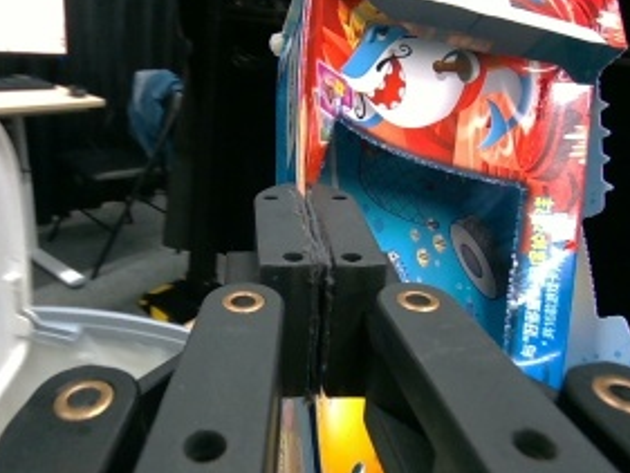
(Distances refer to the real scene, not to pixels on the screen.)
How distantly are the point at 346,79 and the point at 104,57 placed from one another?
96.23 inches

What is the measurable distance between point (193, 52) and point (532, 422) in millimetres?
1630

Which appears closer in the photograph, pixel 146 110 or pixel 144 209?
pixel 146 110

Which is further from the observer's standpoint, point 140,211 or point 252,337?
point 140,211

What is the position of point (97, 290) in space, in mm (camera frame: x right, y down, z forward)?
(-874, 217, 1876)

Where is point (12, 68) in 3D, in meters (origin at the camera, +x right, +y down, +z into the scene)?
(-1.237, -0.689, 1.873)

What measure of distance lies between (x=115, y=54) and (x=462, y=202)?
247.9cm

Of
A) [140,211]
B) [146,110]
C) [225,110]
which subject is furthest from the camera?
[140,211]

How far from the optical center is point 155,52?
2447mm

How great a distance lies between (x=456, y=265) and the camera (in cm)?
16.1

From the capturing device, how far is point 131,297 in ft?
6.126

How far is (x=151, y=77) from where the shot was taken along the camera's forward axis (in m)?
2.020

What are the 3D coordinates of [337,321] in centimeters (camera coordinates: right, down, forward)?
(0.4, 1.5, 8.6)

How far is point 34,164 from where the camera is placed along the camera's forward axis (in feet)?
6.831

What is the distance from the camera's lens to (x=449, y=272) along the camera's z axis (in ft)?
0.524

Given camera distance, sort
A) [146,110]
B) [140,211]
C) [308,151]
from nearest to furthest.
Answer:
[308,151]
[146,110]
[140,211]

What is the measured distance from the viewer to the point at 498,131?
0.154 meters

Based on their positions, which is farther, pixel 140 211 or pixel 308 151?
pixel 140 211

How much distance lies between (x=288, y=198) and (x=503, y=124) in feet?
0.264

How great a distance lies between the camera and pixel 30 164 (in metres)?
2.060

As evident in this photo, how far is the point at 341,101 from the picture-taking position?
14.3 cm

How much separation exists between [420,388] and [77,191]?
8.329ft

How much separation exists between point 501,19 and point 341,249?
0.317 feet
